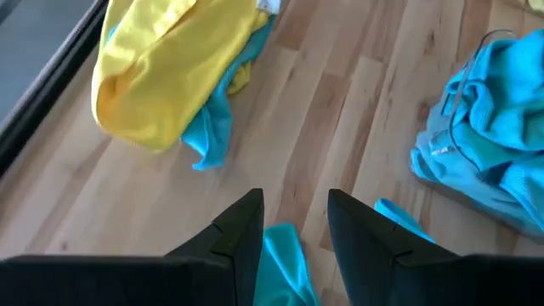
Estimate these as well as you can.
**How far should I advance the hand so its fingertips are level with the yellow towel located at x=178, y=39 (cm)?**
Looks like 26.5 centimeters.

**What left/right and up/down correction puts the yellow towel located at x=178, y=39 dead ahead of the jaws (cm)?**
The move is 12.7 centimeters left and 7.4 centimeters up.

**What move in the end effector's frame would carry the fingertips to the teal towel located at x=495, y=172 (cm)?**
In gripper coordinates, the offset from the fingertips to the teal towel located at x=495, y=172 is 21.0 centimeters right, 5.3 centimeters down and 15.3 centimeters forward.

